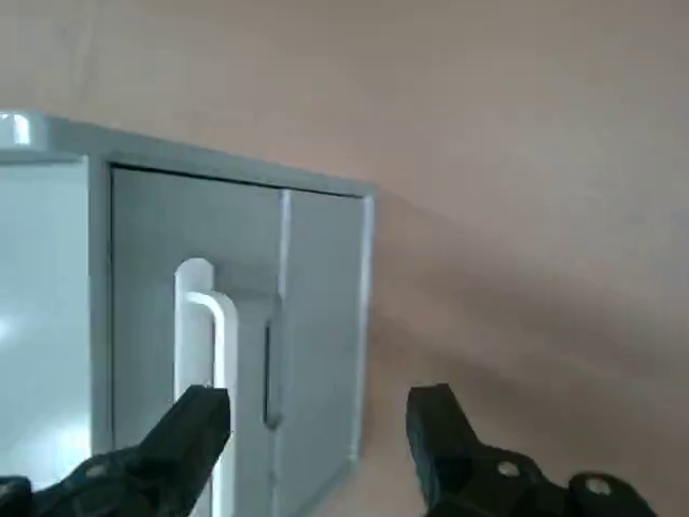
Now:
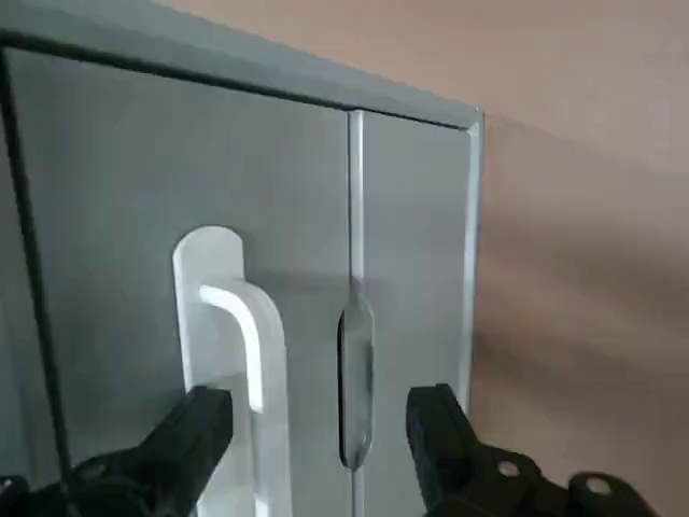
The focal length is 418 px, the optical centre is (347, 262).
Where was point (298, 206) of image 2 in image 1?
[247, 247]
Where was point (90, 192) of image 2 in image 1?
[141, 237]
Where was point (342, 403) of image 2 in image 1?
[268, 380]
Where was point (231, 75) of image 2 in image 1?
[215, 174]
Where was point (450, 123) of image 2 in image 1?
[350, 194]
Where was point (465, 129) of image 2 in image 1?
[361, 197]
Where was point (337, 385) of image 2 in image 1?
[265, 366]
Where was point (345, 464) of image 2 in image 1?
[267, 426]
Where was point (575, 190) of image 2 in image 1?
[431, 243]
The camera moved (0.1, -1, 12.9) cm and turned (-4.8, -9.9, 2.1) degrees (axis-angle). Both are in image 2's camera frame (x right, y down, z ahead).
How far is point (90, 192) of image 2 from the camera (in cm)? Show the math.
In image 1: (141, 237)
Lens distortion: small
With the camera's turn undone = (141, 237) rotated by (4.8, 9.9, -2.1) degrees = (222, 210)
Disparity in x = 222 - 90 = 132 px
Pixels from centre = 222 - 347 = -125 px
Depth = (focal length × move right - pixels from centre × move ahead) / disparity = (418 × 0.1 - (-125) × 12.9) / 132 = (41.8 - (-1612.5)) / 132 = 1654.3 / 132 = 12.5 cm
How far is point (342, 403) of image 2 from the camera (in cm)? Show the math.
In image 1: (268, 380)
Lens distortion: small
With the camera's turn undone = (268, 380) rotated by (4.8, 9.9, -2.1) degrees = (346, 343)
Disparity in y = 343 - 403 = -60 px
Pixels from centre = 343 - 262 = 81 px
Depth = (focal length × move down - pixels from centre × move ahead) / disparity = (418 × (-1) - 81 × 12.9) / (-60) = (-418 - 1044.9) / (-60) = -1462.9 / (-60) = 24.4 cm
